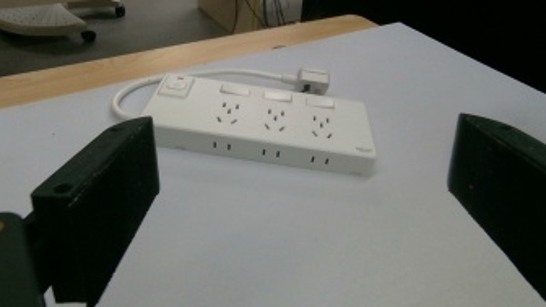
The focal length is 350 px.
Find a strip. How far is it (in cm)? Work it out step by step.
Location: (262, 122)
Edges: (147, 106), (372, 140)
Span in the image = √((372 - 147)² + (140 - 106)²) = 228 px
Physical span ≈ 21.0 cm
Distance from the camera = focal length × physical span / span in the image = 350 × 21.0 / 228 = 32.2 cm
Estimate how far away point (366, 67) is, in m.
0.49
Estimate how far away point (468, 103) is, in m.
0.45
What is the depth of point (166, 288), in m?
0.22
